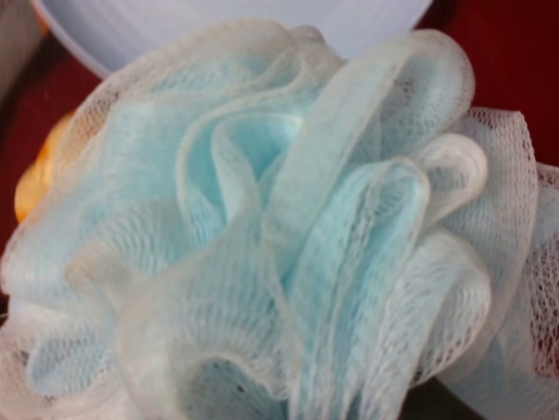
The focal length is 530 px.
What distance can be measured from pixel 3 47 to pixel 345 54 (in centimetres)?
17.4

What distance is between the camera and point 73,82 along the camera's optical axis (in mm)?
296

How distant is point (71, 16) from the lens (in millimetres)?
268

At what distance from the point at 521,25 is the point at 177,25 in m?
0.181

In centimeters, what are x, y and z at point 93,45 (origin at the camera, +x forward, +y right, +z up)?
(27.0, -9.4, 8.3)

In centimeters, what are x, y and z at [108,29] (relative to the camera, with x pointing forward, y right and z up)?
(27.8, -8.9, 9.4)

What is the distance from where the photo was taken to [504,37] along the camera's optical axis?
28.4 cm

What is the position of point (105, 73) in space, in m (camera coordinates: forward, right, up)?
(0.267, -0.088, 0.068)

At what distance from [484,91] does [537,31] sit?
0.039 m

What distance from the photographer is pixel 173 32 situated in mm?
284

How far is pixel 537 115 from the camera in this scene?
292 millimetres

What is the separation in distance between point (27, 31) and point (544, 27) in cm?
26.8

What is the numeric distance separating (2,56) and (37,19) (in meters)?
0.026

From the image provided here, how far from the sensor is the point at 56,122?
0.986ft

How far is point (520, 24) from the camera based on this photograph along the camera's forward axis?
282 mm

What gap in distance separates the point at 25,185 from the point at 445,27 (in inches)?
9.27

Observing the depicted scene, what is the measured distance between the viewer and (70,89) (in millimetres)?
297

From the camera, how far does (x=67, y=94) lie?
297 mm
